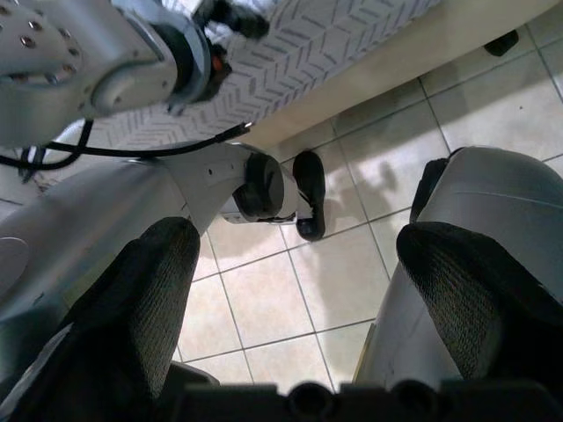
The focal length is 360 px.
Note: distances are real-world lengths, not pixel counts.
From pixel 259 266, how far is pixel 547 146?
563 mm

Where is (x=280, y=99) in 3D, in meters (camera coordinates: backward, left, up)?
(-0.443, 0.003, 0.134)

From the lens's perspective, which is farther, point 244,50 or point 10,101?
point 244,50

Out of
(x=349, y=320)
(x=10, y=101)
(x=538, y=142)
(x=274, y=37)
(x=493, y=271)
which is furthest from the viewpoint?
(x=349, y=320)

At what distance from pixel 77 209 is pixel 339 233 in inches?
22.18

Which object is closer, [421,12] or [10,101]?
[10,101]

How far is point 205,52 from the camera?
25.1 cm

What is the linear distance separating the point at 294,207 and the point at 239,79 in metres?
0.205

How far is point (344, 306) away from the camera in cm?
70.6

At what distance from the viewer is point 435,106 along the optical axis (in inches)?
24.83

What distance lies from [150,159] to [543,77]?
629 mm

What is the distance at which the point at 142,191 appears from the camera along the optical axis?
228 mm

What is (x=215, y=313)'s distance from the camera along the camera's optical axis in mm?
817

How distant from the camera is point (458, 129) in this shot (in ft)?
2.028

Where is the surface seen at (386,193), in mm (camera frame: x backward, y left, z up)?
(-669, -195, 26)

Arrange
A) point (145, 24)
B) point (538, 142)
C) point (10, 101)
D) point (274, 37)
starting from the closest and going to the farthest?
point (10, 101), point (145, 24), point (274, 37), point (538, 142)

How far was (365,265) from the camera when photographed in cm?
68.5

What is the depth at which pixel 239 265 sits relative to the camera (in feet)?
2.582

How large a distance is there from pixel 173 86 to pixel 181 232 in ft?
0.594

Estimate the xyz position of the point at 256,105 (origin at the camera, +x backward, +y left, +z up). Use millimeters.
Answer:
(-437, 32, 126)

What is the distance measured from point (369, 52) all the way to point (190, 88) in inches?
9.36

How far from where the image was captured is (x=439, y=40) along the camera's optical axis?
44.9 centimetres

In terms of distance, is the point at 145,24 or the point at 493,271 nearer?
the point at 493,271
